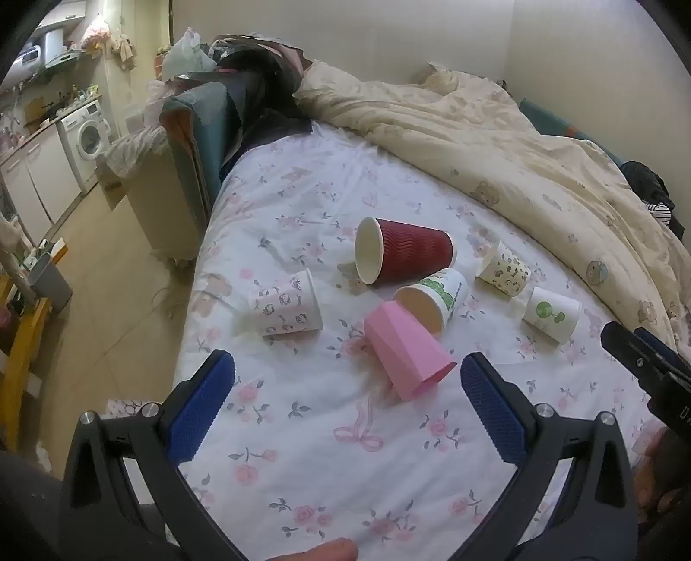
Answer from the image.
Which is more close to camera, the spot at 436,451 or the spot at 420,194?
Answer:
the spot at 436,451
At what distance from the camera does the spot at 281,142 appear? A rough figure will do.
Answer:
~25 inches
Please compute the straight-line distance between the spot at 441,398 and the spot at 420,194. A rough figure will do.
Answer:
~16 inches
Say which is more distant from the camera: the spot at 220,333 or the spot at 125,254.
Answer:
the spot at 125,254
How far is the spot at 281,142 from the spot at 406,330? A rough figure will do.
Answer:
~23 inches
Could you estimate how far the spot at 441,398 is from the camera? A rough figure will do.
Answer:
~10 inches
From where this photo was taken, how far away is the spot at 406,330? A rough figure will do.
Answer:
~10 inches
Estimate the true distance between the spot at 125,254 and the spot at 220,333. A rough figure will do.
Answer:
~48 inches
